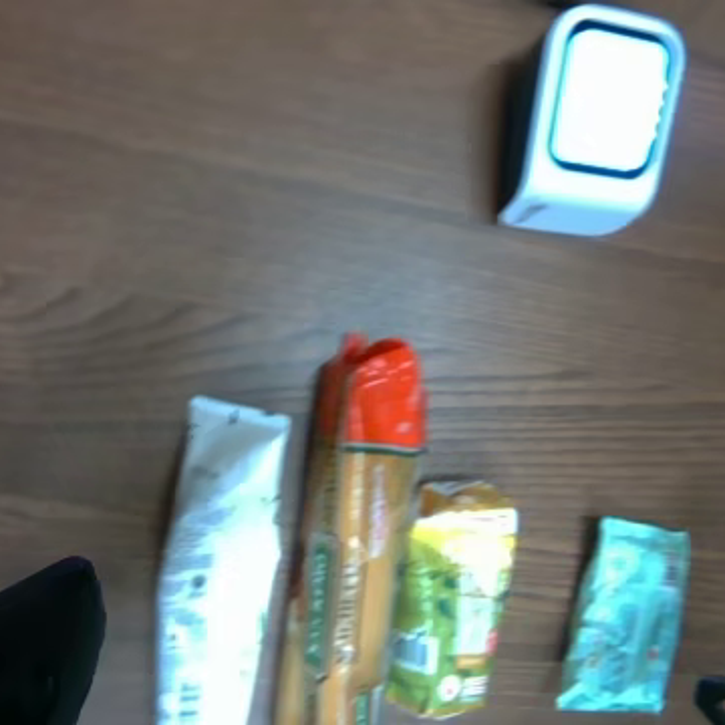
Along the tool axis, the pale green soft packet sits beyond the tool tip by 254 mm.
In the camera picture, the vertical way to aim at the pale green soft packet is down.
The left/right gap between the gripper fingers and the pale green soft packet measures 130 mm to the right.
